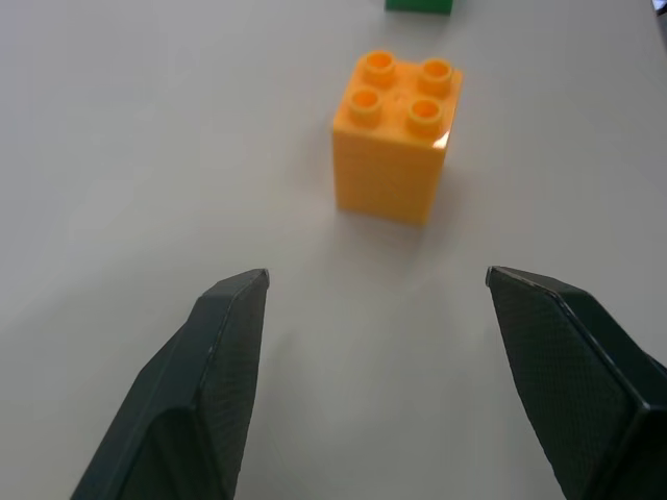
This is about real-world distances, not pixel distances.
Please give distance of point (447, 108) from point (574, 353).
Roughly 70 mm
What's the z-distance of point (406, 24) from the camera?
Roughly 184 mm
Which one is deeper in the image, point (517, 283) or point (319, 241)?
Point (319, 241)
Relative to the camera, is point (447, 108) farther off than point (574, 353)?
Yes
Could you tell me how far apart point (243, 417) and point (235, 327) really are?
Roughly 16 mm
From this vantage point, how far off is point (235, 327)?
Roughly 73 mm
Let me know the depth of point (243, 417).
Roughly 73 mm
